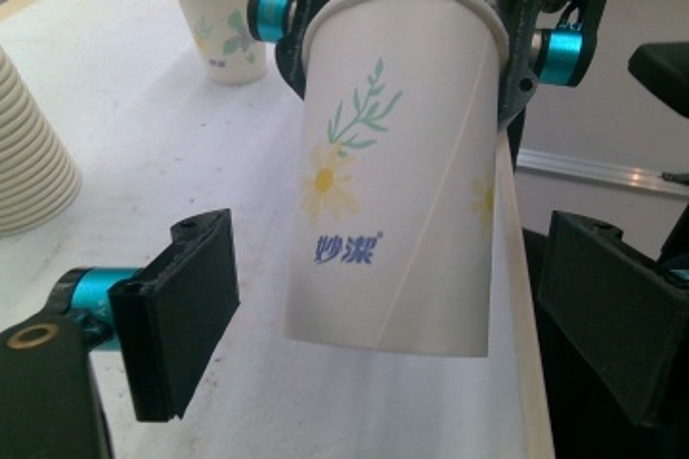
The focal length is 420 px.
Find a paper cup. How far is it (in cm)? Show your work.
Pixel: (406, 56)
Edges: (301, 167), (492, 180)
Size in pixels = sqrt((492 - 301)**2 + (180 - 167)**2) = 191 px
True size ~ 4.5 cm
Distance = focal length * true size / size in pixels = 420 * 4.5 / 191 = 9.9 cm
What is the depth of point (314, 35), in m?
0.110
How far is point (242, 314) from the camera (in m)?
0.217
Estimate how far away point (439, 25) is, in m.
0.095
